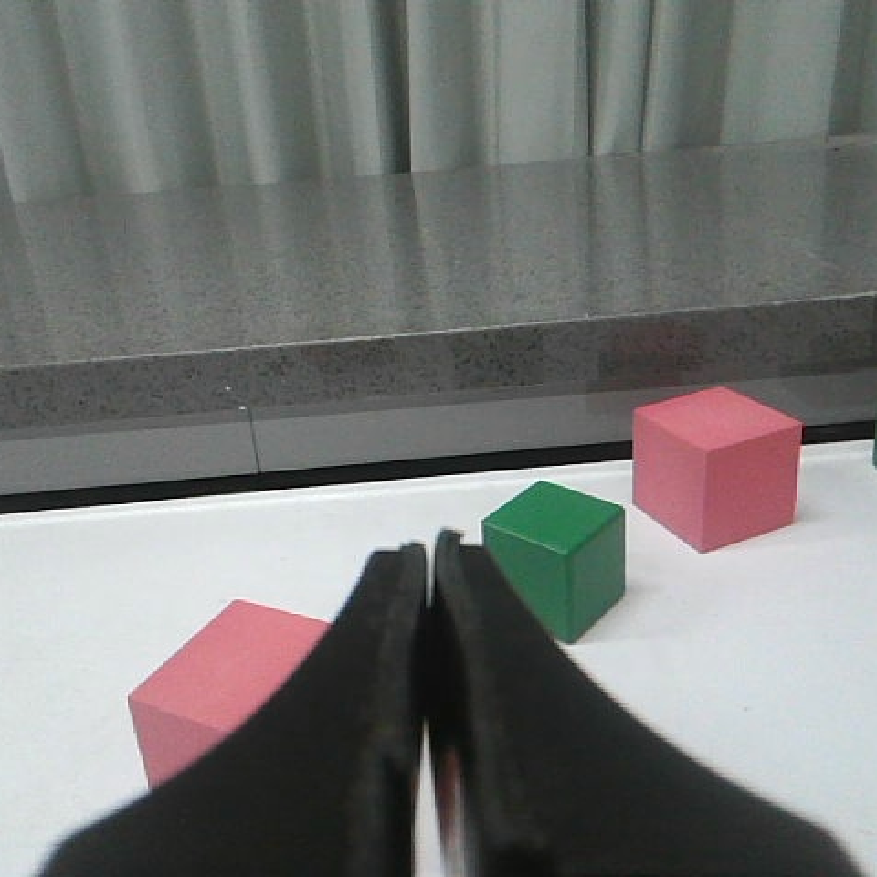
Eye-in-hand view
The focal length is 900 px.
What forward advance puts the fingertips level with the green cube at (554, 539)? Answer in cm. Answer in a sentence.
Answer:
The forward offset of the green cube at (554, 539) from the gripper's fingertips along the tool axis is 25 cm.
For the green cube at (554, 539), what's the left/right correction for the gripper? Answer in cm. Answer in a sentence.
Answer:
The lateral shift required before the jaws line up with the green cube at (554, 539) is 6 cm right.
